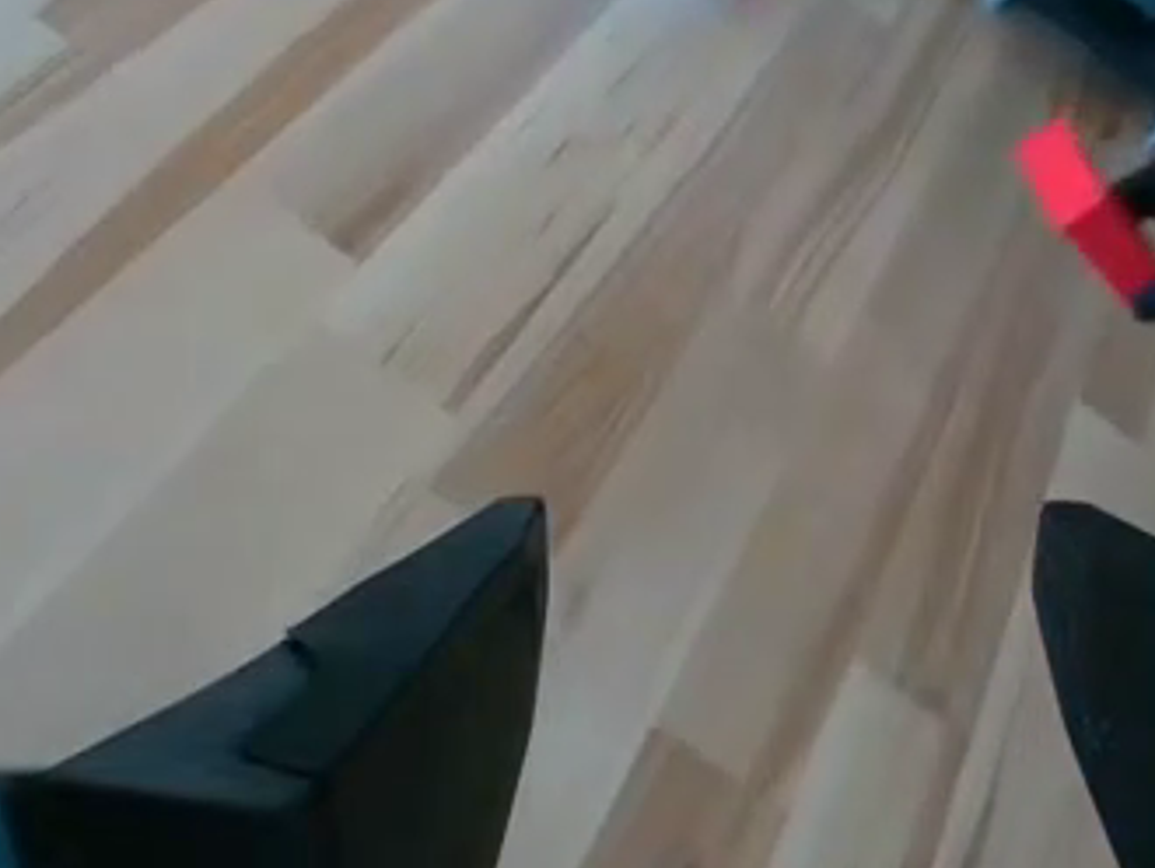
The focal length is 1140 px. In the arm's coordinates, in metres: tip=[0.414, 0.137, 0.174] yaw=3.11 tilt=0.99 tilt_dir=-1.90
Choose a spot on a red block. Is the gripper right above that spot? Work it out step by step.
Red block: at (1076, 197)
Where the gripper would land: (414, 860)
Error right in the picture ≈ 0.142 m
Error up in the picture ≈ 0.170 m
Picture right, in the arm's axes = (cos(yaw), sin(yaw)) = (cos(3.11), sin(3.11)) = (-1.000, 0.032)
Picture up, in the arm's axes = (-sin(yaw), cos(yaw)) = (-0.032, -1.000)
Move = error right * picture right + error up * picture up = 0.142 * (-1.000, 0.032) + 0.170 * (-0.032, -1.000) = (-0.147, -0.165) m
New position = tip + move = (0.414, 0.137) + (-0.147, -0.165) = (0.267, -0.028) m
Length of the move = sqrt((-0.147)^2 + (-0.165)^2) = 0.221 m
Lined up (within 0.02 m)? 0.221 >= 0.02, so no
